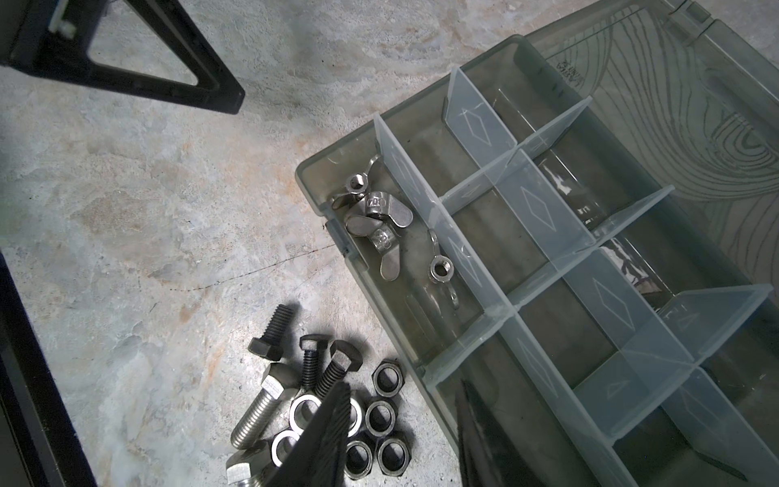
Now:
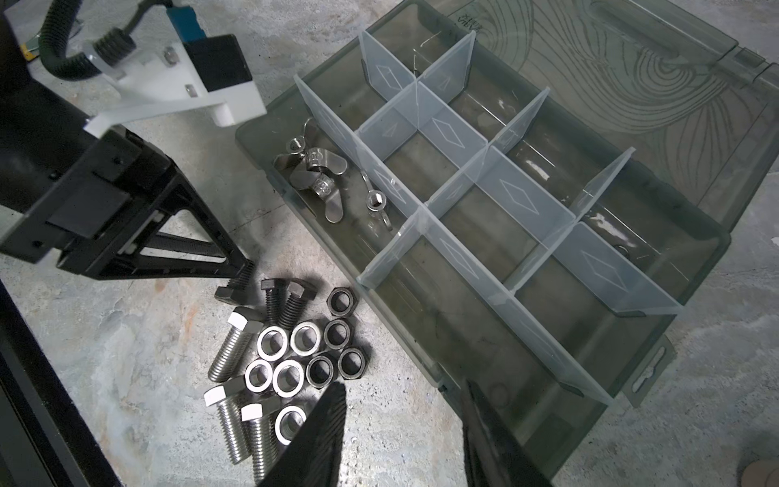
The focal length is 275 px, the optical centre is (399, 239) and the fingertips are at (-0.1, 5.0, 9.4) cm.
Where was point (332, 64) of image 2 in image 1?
[415, 101]
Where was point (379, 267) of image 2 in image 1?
[449, 363]
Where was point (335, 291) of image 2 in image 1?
[383, 366]
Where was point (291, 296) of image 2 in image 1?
[332, 362]
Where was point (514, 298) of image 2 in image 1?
[609, 445]
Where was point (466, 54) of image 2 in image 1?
[571, 118]
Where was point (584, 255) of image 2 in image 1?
[682, 392]
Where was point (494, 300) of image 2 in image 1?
[572, 425]
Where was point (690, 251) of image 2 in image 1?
out of view
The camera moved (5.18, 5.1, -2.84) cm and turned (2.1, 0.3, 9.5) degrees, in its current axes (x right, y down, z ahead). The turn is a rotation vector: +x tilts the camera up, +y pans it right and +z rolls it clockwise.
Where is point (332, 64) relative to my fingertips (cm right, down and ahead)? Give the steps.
Match in image 1: (415, 101)
Lens distortion: small
With the camera's turn undone = (415, 101) rotated by (-2.1, -0.3, -9.5) degrees = (392, 113)
Disparity in x = 392 − 332 = 60 px
Pixels from centre = 392 − 399 = -7 px
Depth = (focal length × move right − pixels from centre × move ahead) ÷ disparity = (275 × 5.18 − (-7) × (-2.84)) ÷ 60 = (1424.5 − 19.88) ÷ 60 = 1404.62 ÷ 60 = 23.4 cm
Right of the camera ≈ -5.7 cm
Down from the camera ≈ -14.0 cm
Offset = (right, down, depth) − fingertips = (-5.7, -14.0, 23.4) − (-0.1, 5.0, 9.4) = (-5.6, -19.0, 14.0) cm
Is that point where the fingertips would close? no
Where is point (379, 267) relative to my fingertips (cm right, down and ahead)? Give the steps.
Match in image 1: (449, 363)
Lens distortion: small
With the camera's turn undone = (449, 363) rotated by (-2.1, -0.3, -9.5) degrees = (469, 365)
Disparity in y = 365 − 267 = 98 px
Pixels from centre = 365 − 239 = 126 px
Depth = (focal length × move down − pixels from centre × move ahead) ÷ disparity = (275 × 5.1 − 126 × (-2.84)) ÷ 98 = (1402.5 − (-357.84)) ÷ 98 = 1760.34 ÷ 98 = 18.0 cm
Right of the camera = (x − centre x) × depth ÷ focal length = (379 − 399) × 18.0 ÷ 275 = -1.3 cm
Down from the camera = (y − centre y) × depth ÷ focal length = (267 − 239) × 18.0 ÷ 275 = 1.8 cm
Offset = (right, down, depth) − fingertips = (-1.3, 1.8, 18.0) − (-0.1, 5.0, 9.4) = (-1.2, -3.2, 8.6) cm
Is that point where the fingertips would close? no
